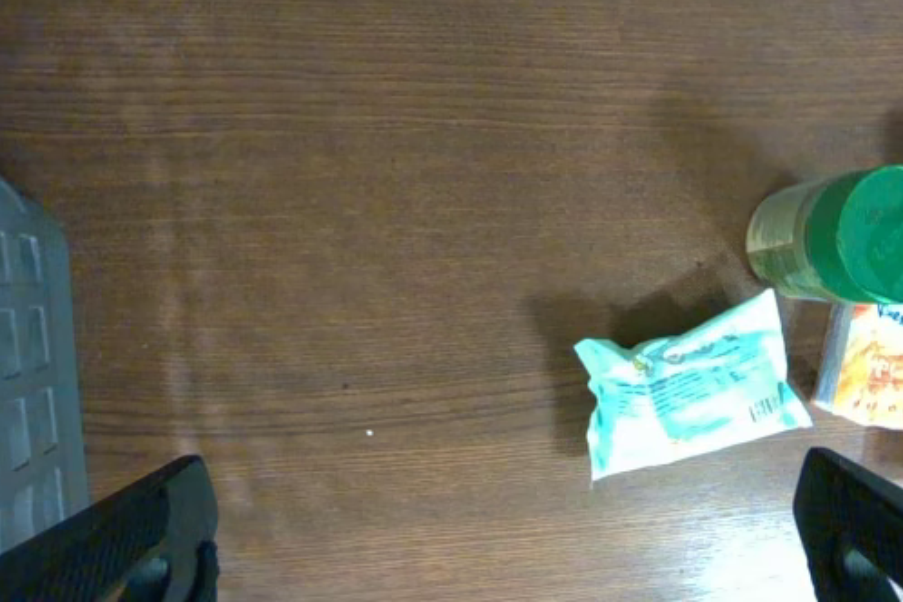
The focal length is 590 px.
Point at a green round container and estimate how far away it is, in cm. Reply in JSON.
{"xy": [856, 233], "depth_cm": 27.0}
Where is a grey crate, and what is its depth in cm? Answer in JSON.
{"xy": [6, 445], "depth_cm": 23.2}
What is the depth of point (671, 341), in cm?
32.4
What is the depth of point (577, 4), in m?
0.339
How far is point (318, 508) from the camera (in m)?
0.321
